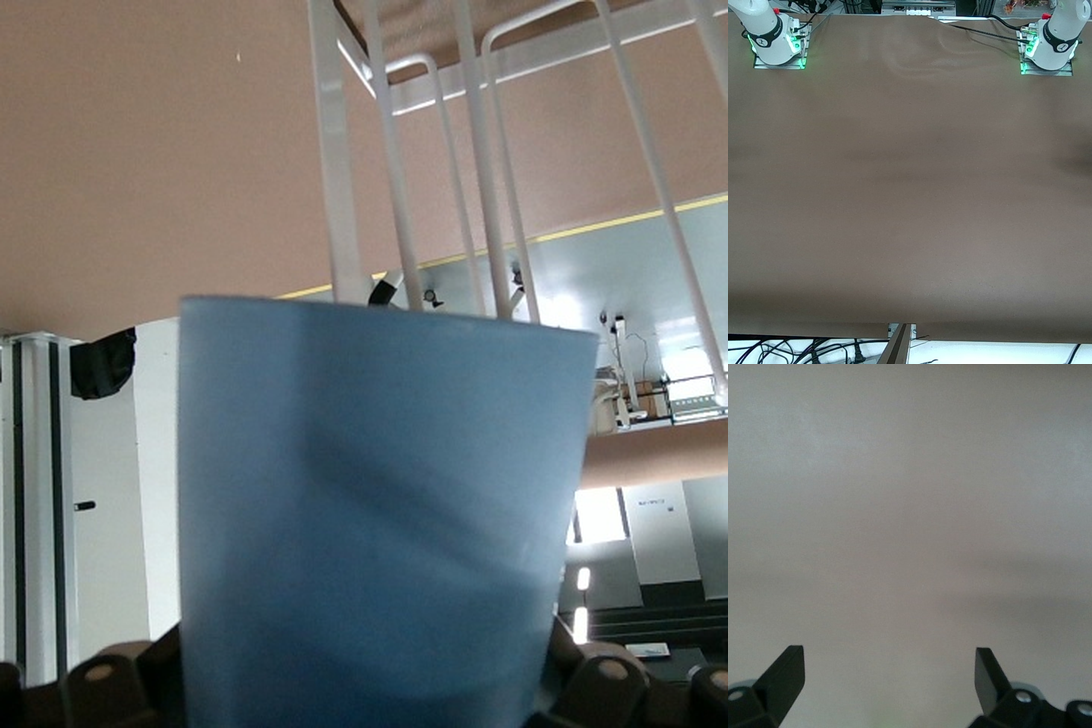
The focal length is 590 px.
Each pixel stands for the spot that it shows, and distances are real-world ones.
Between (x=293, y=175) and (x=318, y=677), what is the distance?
0.907 feet

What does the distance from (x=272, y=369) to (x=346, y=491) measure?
2.0 centimetres

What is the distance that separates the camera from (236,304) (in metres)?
0.08

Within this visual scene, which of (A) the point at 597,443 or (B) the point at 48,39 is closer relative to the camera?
(A) the point at 597,443

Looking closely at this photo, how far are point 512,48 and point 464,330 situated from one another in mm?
202

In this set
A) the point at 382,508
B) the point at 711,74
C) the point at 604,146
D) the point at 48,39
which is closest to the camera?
the point at 382,508

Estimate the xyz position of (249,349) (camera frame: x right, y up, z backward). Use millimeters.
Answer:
(-16, 2, -83)

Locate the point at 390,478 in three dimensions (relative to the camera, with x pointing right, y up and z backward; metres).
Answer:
(0.004, -0.016, -0.081)

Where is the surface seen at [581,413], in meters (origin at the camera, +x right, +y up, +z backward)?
(0.036, -0.008, -0.095)

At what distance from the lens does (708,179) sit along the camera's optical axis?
36.6 cm

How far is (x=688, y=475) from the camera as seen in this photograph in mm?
134

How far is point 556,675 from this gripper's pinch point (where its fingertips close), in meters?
0.07

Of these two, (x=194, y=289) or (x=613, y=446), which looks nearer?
(x=613, y=446)

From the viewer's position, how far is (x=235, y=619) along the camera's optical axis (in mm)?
89

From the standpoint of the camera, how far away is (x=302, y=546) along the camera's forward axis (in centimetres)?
8.4

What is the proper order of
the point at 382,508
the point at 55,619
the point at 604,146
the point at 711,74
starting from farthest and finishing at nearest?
the point at 55,619
the point at 604,146
the point at 711,74
the point at 382,508

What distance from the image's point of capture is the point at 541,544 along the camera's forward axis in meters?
0.09

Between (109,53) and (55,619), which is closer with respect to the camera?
(109,53)

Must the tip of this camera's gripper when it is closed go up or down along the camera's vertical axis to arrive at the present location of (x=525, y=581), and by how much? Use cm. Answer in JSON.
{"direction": "up", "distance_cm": 2.9}

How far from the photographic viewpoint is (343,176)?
0.24m

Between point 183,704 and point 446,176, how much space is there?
0.967 feet

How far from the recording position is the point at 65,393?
22.15 inches

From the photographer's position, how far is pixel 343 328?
7.8 cm

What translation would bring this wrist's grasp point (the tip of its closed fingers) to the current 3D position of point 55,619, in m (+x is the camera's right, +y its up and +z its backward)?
(-0.261, -0.149, -0.346)

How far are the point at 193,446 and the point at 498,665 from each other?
0.06 m

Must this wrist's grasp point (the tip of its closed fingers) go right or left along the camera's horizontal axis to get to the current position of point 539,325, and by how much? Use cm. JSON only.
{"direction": "right", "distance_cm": 2.1}

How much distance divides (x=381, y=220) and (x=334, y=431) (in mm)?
314
